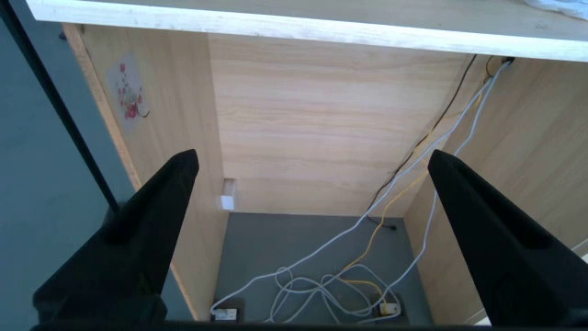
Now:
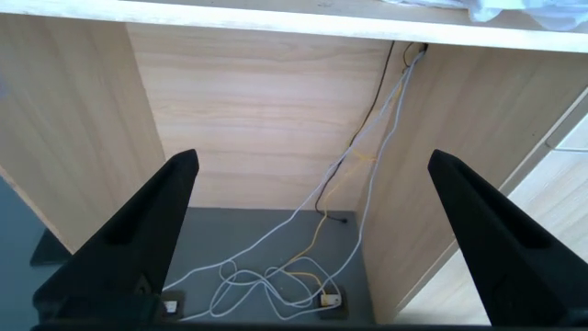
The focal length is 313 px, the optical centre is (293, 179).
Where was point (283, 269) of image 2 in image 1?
[339, 277]
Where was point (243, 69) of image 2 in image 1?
[319, 77]
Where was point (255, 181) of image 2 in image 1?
[309, 188]
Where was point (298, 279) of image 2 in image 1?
[355, 288]
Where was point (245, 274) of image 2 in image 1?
[302, 281]
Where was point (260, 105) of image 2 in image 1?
[329, 112]
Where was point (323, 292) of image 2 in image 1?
[384, 301]
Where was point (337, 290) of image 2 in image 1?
[395, 298]
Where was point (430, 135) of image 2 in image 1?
[521, 147]
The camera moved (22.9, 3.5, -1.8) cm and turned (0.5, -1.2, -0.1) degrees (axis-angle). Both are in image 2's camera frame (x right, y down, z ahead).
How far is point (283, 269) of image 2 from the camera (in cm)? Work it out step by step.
In image 1: (339, 277)
Lens distortion: small
With the camera's turn undone = (339, 277) rotated by (-0.5, 1.2, 0.1) degrees = (346, 280)
Disparity in x = 346 − 283 = 63 px
Pixels from centre = 346 − 293 = 53 px
Depth = (focal length × move right − pixels from centre × move ahead) / disparity = (313 × 22.9 − 53 × (-1.8)) / 63 = (7167.7 − (-95.4)) / 63 = 7263.1 / 63 = 115.3 cm
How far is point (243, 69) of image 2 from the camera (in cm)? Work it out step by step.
In image 1: (319, 77)
Lens distortion: small
With the camera's turn undone = (319, 77) rotated by (-0.5, 1.2, 0.1) degrees = (326, 80)
Disparity in x = 326 − 243 = 83 px
Pixels from centre = 326 − 293 = 33 px
Depth = (focal length × move right − pixels from centre × move ahead) / disparity = (313 × 22.9 − 33 × (-1.8)) / 83 = (7167.7 − (-59.4)) / 83 = 7227.1 / 83 = 87.1 cm
